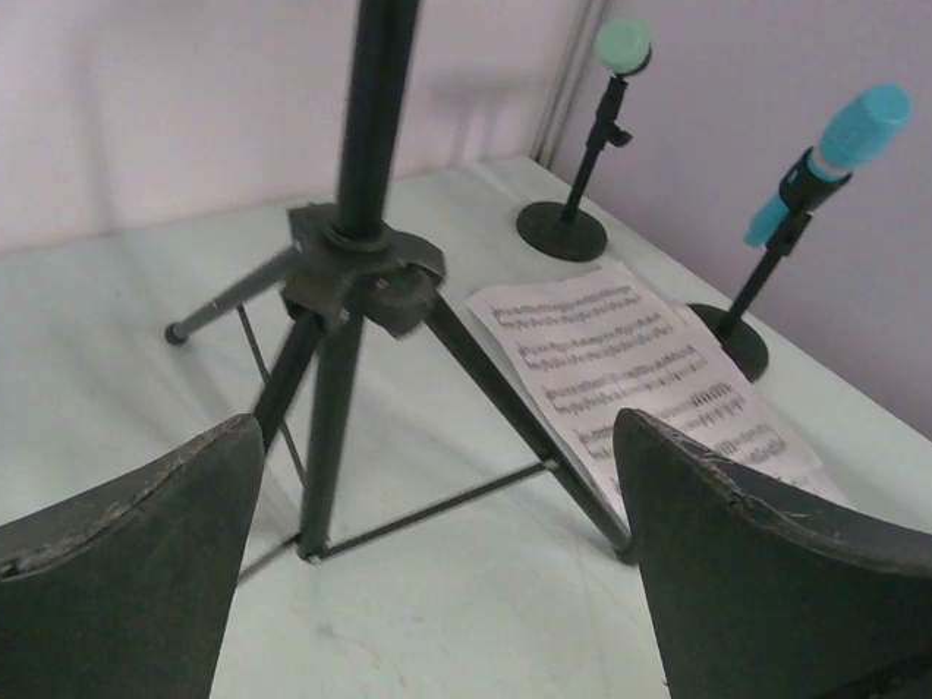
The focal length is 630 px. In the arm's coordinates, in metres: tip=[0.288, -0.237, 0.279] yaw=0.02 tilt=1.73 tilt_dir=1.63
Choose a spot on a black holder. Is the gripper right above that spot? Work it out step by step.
Black holder: at (358, 273)
Going straight down, the gripper lands: below the picture
Offset right in the picture ≈ -0.024 m
Offset up in the picture ≈ 0.090 m
Picture right, in the arm's axes = (cos(yaw), sin(yaw)) = (cos(0.02), sin(0.02)) = (1.000, 0.020)
Picture up, in the arm's axes = (-sin(yaw), cos(yaw)) = (-0.020, 1.000)
Move = offset right × picture right + offset up × picture up = -0.024 × (1.000, 0.020) + 0.090 × (-0.020, 1.000) = (-0.026, 0.090) m
Goal = tip + move = (0.288, -0.237) + (-0.026, 0.090) = (0.262, -0.147) m
Length of the move = √((-0.026)² + 0.090²) = 0.094 m
Lined up (within 0.02 m)? 0.094 ≥ 0.02, so no
